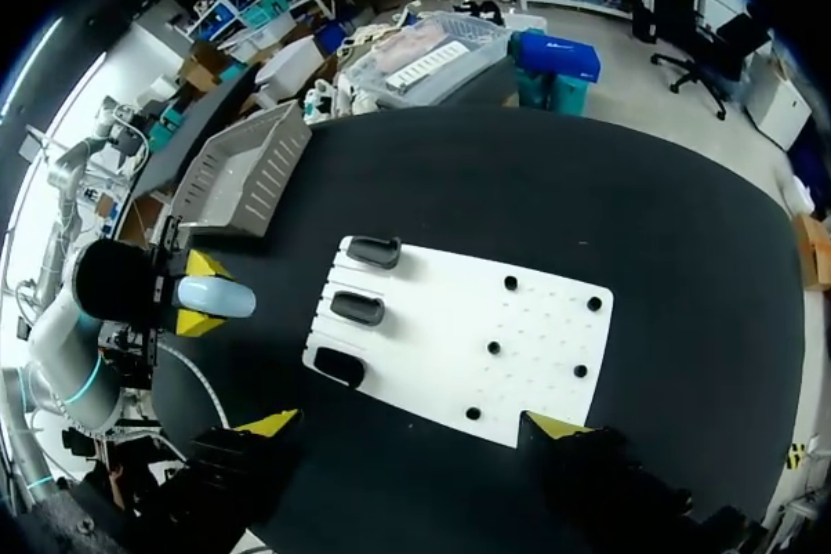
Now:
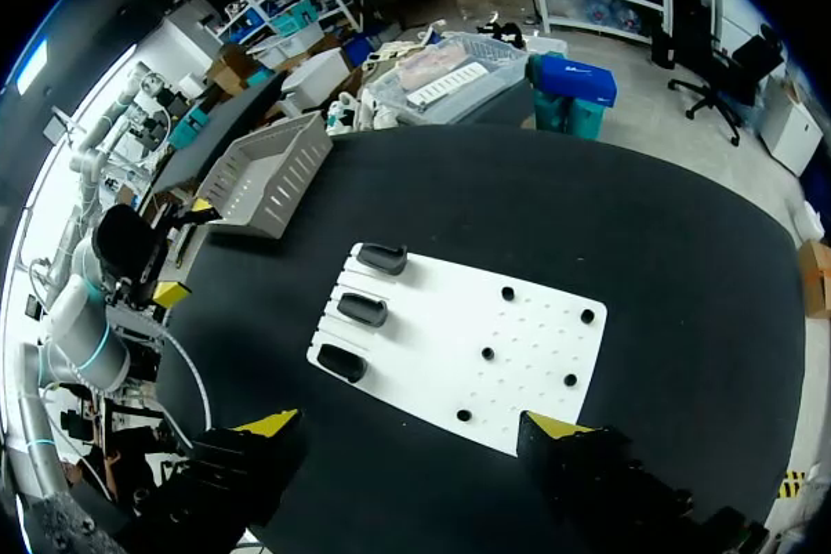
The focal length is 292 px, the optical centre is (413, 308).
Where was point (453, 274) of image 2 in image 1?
[451, 264]
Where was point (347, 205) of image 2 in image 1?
[331, 196]
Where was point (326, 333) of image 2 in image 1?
[321, 335]
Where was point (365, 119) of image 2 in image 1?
[343, 105]
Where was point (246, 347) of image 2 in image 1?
[238, 353]
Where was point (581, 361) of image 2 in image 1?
[590, 350]
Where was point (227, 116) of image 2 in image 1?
[201, 114]
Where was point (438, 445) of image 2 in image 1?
[447, 444]
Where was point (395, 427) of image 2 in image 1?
[401, 429]
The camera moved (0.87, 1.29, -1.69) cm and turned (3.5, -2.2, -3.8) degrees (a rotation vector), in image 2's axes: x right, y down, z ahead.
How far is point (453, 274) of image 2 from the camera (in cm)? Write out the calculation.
Match in image 1: (451, 264)
Lens distortion: small
With the camera's turn undone = (451, 264) rotated by (-3.5, 2.2, 3.8) degrees = (464, 285)
Parallax in x = 464 - 453 = 11 px
Pixels from centre = 464 - 413 = 51 px
Depth = (focal length * move right - pixels from centre * move ahead) / parallax = (292 * 0.87 - 51 * (-1.69)) / 11 = (254.04 - (-86.19)) / 11 = 340.23 / 11 = 30.9 cm
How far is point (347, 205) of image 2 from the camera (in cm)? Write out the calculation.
Match in image 1: (331, 196)
Lens distortion: too large to triangulate
Depth ≈ 40.5 cm
